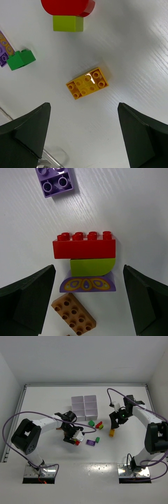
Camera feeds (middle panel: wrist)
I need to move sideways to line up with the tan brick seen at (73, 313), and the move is 2.3cm left.
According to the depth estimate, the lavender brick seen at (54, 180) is 13.6cm from the camera.
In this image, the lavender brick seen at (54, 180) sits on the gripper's left.
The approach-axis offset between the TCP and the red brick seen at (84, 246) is 1.2cm.
